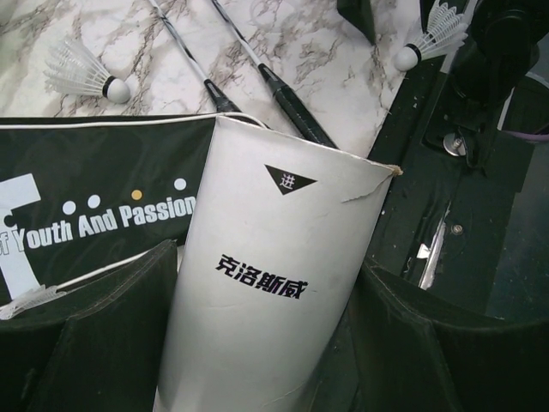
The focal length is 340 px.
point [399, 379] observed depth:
8.2 centimetres.
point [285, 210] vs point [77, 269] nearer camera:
Point [285, 210].
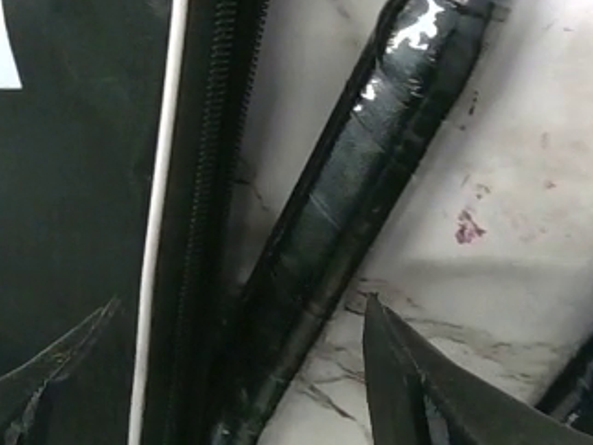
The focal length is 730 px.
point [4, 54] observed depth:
16.7 centimetres.
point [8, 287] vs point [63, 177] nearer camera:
Point [63, 177].
